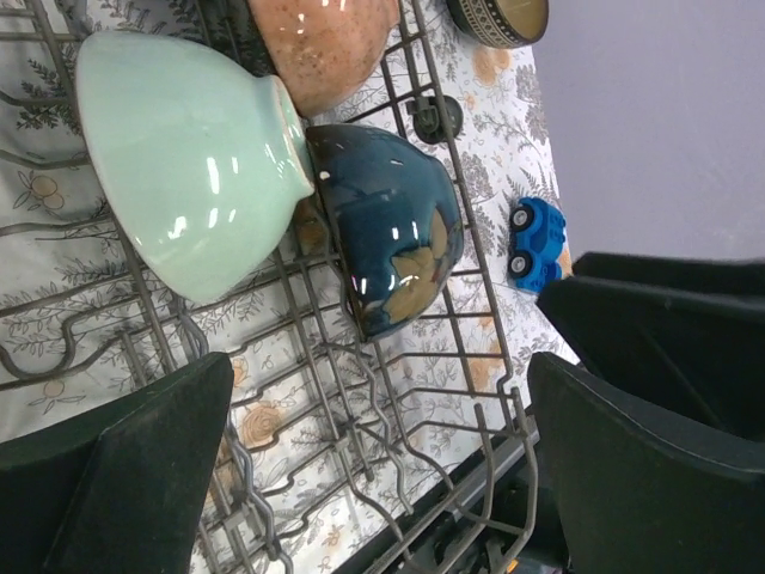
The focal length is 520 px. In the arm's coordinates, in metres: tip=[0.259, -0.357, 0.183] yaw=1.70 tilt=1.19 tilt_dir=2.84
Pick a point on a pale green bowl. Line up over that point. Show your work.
Pale green bowl: pixel (191, 126)
Spot straight below the gripper: (149, 356)
Error right in the picture ~ -0.028 m (as if seen from straight overhead; perspective puts the point's pixel right of the landing spot)
Error up in the picture ~ 0.083 m
Picture right, in the arm's axes = (cos(yaw), sin(yaw)) = (cos(1.70), sin(1.70)) = (-0.129, 0.992)
Picture up, in the arm's axes = (-sin(yaw), cos(yaw)) = (-0.992, -0.129)
Move = error right * picture right + error up * picture up = -0.028 * (-0.129, 0.992) + 0.083 * (-0.992, -0.129) = (-0.079, -0.038) m
Goal = tip + move = (0.259, -0.357) + (-0.079, -0.038) = (0.180, -0.395) m
Length of the move = sqrt((-0.079)**2 + (-0.038)**2) = 0.088 m
Lined up to begin with (within 0.02 m)? 0.088 >= 0.02, so no
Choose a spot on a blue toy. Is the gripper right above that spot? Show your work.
Blue toy: pixel (533, 269)
Spot straight below the gripper: (149, 356)
Error right in the picture ~ 0.348 m
Error up in the picture ~ 0.087 m
Picture right, in the arm's axes = (cos(yaw), sin(yaw)) = (cos(1.70), sin(1.70)) = (-0.129, 0.992)
Picture up, in the arm's axes = (-sin(yaw), cos(yaw)) = (-0.992, -0.129)
Move = error right * picture right + error up * picture up = 0.348 * (-0.129, 0.992) + 0.087 * (-0.992, -0.129) = (-0.131, 0.334) m
Goal = tip + move = (0.259, -0.357) + (-0.131, 0.334) = (0.128, -0.023) m
Length of the move = sqrt((-0.131)**2 + 0.334**2) = 0.359 m
Lined up (within 0.02 m)? 0.359 >= 0.02, so no
